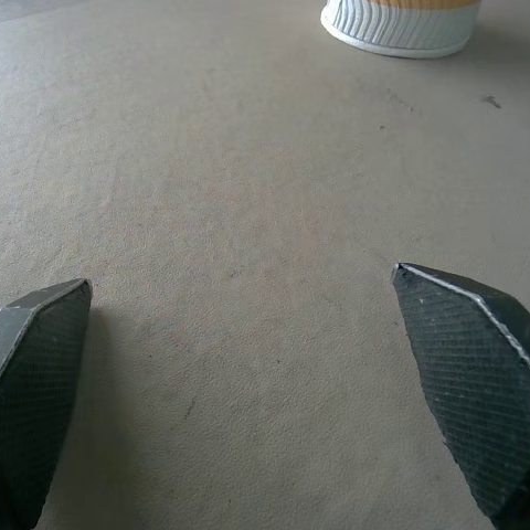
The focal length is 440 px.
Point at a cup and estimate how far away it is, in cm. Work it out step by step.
Pixel: (399, 23)
Edge pixels: (326, 29), (473, 29)
Span in pixels = 473 - 326 = 147 px
Real span ≈ 6.5 cm
Depth = focal length · real span / span in pixels = 440 · 6.5 / 147 = 19.5 cm
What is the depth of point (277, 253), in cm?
11.8
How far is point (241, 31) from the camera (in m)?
0.209
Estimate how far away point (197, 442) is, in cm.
8.8
